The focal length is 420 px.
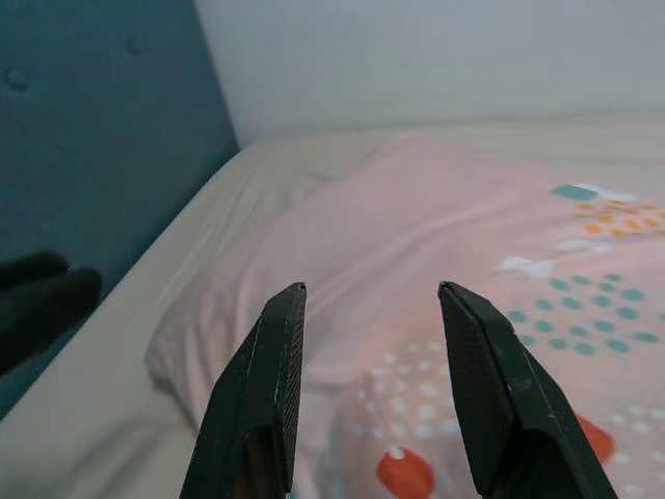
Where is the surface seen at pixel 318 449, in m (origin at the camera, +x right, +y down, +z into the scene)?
(-0.007, 0.099, 0.201)

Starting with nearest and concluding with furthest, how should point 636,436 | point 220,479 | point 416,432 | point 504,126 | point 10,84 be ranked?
point 220,479 < point 636,436 < point 416,432 < point 10,84 < point 504,126

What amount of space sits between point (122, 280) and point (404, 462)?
53.6 centimetres

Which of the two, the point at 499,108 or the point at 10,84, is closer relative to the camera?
the point at 10,84

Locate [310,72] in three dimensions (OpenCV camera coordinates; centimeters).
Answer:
(-4.6, -33.7, 82.6)

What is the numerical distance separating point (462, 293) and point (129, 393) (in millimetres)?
417

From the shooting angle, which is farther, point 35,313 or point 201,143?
point 201,143

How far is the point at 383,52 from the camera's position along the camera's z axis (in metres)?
0.79

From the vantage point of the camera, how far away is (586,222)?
22.9 centimetres

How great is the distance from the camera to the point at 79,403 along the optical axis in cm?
42.3

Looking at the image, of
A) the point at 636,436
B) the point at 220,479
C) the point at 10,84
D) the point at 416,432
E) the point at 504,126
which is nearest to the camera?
the point at 220,479

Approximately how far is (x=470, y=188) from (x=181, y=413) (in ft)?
1.04

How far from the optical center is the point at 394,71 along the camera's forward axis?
0.80m

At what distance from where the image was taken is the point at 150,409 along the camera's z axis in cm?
39.6

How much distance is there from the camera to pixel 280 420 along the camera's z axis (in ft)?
0.23

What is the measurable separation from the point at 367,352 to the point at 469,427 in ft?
0.41

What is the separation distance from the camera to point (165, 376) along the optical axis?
1.092ft

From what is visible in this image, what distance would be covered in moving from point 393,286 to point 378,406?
0.216ft

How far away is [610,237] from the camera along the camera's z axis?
215 mm

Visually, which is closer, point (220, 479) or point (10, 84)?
point (220, 479)

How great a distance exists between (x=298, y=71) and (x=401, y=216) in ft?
2.13

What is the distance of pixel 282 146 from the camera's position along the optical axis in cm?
86.4

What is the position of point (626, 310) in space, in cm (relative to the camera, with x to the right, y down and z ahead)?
(12.2, 2.8, 17.5)
